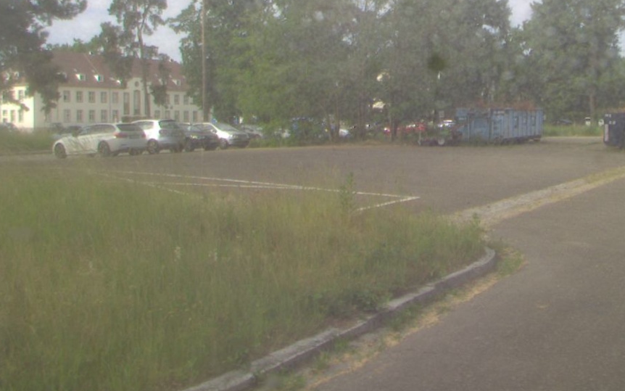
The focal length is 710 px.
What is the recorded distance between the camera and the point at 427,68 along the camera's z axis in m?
33.5

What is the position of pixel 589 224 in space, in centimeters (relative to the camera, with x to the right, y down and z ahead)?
(397, 41, 995)

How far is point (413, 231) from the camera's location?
308 inches

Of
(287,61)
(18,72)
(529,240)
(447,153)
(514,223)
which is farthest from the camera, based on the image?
(18,72)

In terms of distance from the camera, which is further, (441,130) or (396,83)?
(441,130)

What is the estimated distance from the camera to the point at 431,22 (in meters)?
32.3

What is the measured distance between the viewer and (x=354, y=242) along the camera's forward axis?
7316 mm

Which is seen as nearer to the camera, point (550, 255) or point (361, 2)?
point (550, 255)

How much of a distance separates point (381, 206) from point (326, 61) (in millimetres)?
25780

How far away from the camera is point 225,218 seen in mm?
7282

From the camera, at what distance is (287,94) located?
34.0 m

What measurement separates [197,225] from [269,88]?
95.4 ft

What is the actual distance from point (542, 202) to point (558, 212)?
1916 millimetres

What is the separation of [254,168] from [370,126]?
1567cm

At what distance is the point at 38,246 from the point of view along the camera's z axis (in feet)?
20.8

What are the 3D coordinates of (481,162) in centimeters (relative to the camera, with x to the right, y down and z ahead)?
(525, -96, 2170)

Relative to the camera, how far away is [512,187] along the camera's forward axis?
1522cm

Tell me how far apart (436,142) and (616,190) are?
18.6m

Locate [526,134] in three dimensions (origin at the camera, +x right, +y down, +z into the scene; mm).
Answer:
(10933, -2969, 35468)

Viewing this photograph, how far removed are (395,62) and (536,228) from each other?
21576 millimetres

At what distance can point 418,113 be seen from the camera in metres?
32.7

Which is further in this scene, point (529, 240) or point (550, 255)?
point (529, 240)

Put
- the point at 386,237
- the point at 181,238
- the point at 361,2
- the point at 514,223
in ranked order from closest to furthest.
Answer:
1. the point at 181,238
2. the point at 386,237
3. the point at 514,223
4. the point at 361,2
